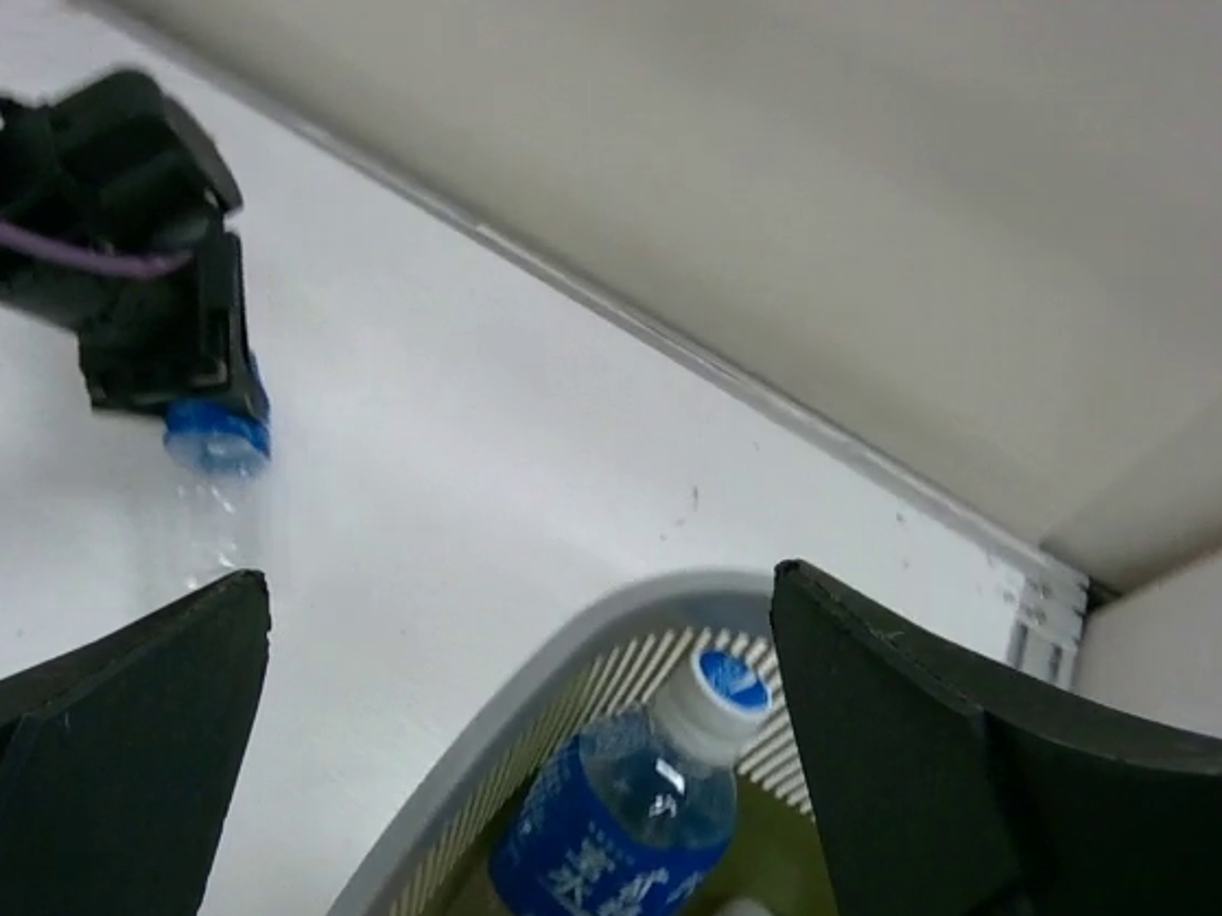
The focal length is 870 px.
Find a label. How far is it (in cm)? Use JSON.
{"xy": [593, 893], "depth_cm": 26.9}
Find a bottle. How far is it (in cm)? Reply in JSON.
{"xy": [219, 447], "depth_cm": 50.5}
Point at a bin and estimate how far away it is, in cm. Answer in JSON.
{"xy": [617, 652], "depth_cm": 25.0}
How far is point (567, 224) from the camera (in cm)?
78.6
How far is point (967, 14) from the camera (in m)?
0.53
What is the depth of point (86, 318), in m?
0.41
